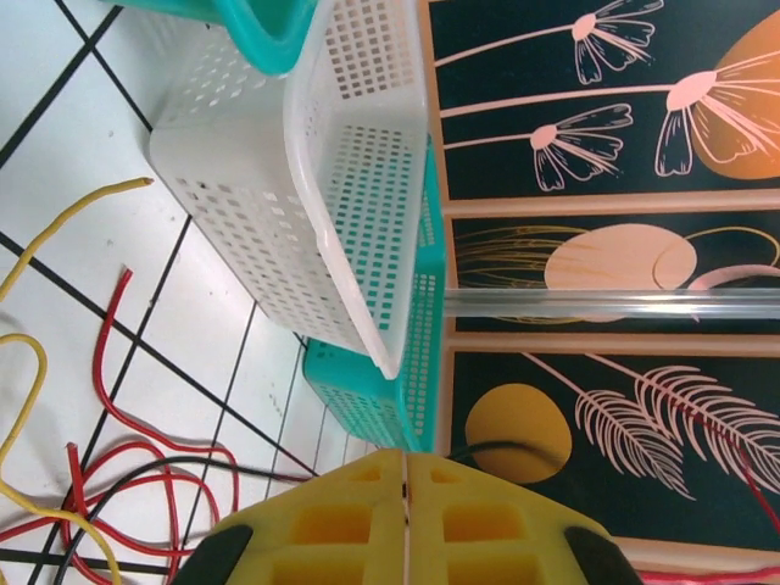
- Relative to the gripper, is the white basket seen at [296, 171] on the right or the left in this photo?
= left
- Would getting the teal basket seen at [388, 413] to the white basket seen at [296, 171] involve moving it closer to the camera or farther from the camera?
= closer
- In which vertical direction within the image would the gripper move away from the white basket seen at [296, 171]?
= down
